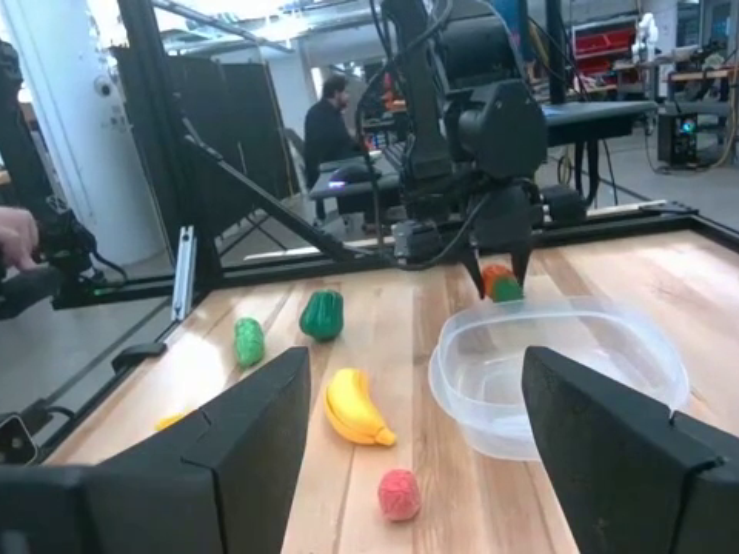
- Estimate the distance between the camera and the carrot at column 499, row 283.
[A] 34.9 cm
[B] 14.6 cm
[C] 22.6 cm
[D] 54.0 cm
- D
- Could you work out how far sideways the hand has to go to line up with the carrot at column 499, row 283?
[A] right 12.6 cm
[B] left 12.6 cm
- A
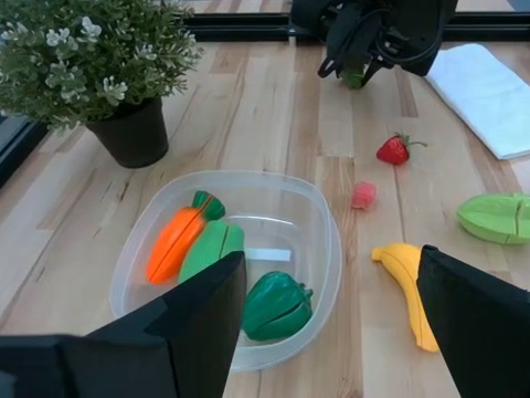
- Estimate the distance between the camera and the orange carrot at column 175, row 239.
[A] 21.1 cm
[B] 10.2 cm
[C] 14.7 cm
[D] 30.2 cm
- D
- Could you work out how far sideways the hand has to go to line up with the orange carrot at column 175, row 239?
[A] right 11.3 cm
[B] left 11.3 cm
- B
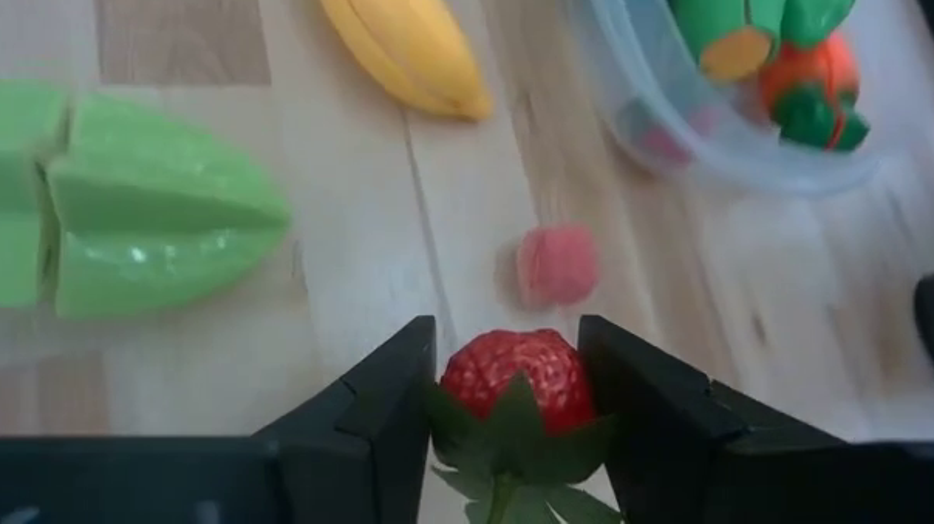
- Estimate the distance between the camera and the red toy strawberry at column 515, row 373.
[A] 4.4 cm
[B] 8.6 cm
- B
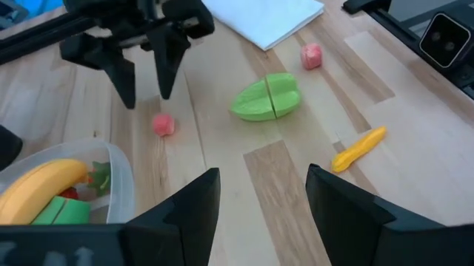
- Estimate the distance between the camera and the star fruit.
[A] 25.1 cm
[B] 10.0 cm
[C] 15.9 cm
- A
